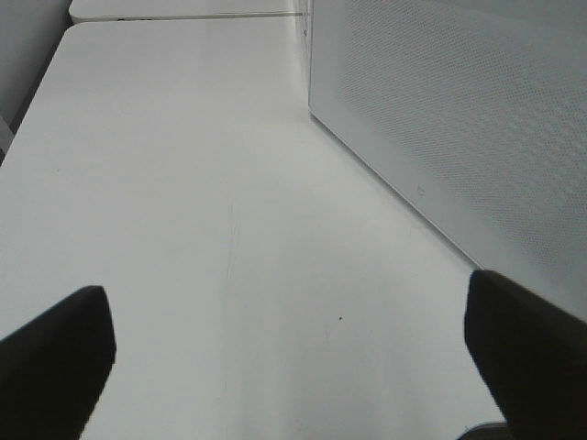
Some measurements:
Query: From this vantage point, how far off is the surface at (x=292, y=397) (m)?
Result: 0.334 meters from the camera.
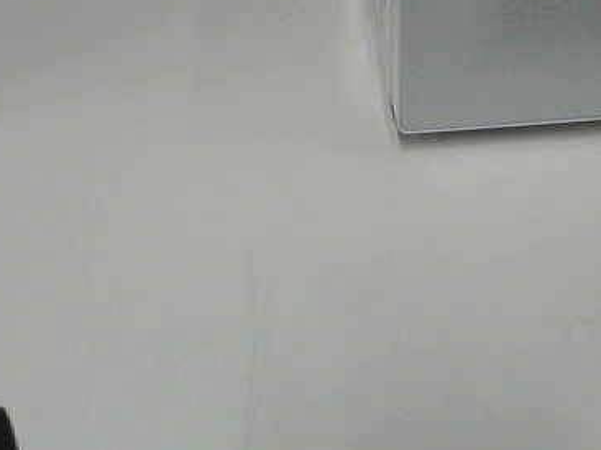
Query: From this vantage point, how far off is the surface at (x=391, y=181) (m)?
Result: 0.529 meters from the camera.
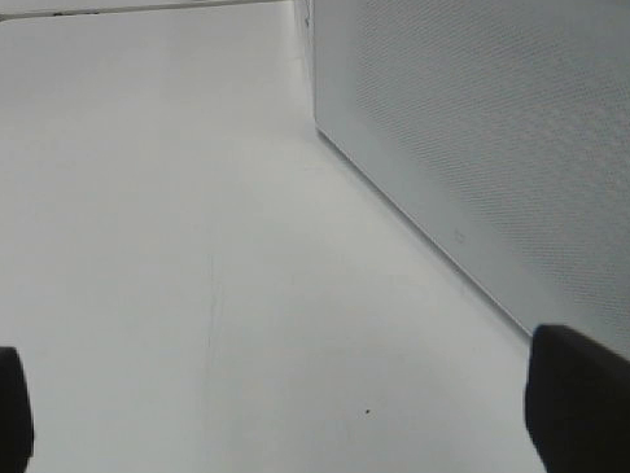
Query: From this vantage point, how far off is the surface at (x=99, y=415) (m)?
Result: 0.394 meters from the camera.
